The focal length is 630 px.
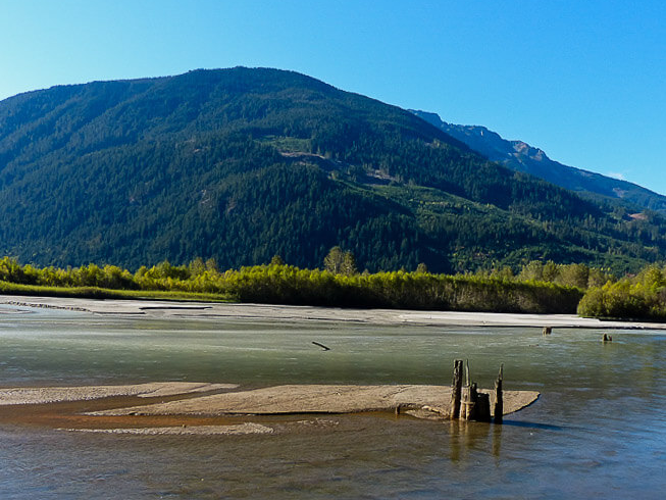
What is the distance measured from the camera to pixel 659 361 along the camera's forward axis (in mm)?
40720

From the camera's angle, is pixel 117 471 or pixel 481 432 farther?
pixel 481 432

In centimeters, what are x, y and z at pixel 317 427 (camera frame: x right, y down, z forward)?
(-45, 523, 1861)

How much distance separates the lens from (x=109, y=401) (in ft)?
69.4

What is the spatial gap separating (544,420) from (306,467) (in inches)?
381

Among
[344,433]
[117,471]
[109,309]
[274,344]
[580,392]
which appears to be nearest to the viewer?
[117,471]

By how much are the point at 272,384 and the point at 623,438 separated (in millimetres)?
13278

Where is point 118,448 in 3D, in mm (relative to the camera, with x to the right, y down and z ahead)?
(-5259, 4882, 15616)

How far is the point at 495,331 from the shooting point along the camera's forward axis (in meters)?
68.2

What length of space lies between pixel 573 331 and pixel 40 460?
69.1 meters

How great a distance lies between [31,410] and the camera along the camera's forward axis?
63.6 ft

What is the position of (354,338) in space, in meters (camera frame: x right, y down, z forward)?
(1.77, 7.27, 51.75)

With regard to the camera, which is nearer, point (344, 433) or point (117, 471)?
point (117, 471)

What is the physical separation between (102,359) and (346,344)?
18.7 m

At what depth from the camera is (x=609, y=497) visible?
13422mm

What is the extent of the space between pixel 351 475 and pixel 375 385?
40.8 ft

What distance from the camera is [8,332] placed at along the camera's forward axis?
43.8 m

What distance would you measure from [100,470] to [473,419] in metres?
11.3

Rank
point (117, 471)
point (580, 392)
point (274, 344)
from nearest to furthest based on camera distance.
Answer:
point (117, 471)
point (580, 392)
point (274, 344)

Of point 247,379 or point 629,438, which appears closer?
point 629,438

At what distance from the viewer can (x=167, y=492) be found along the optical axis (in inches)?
500

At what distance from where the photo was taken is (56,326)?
167ft

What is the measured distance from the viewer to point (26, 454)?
14.8 meters
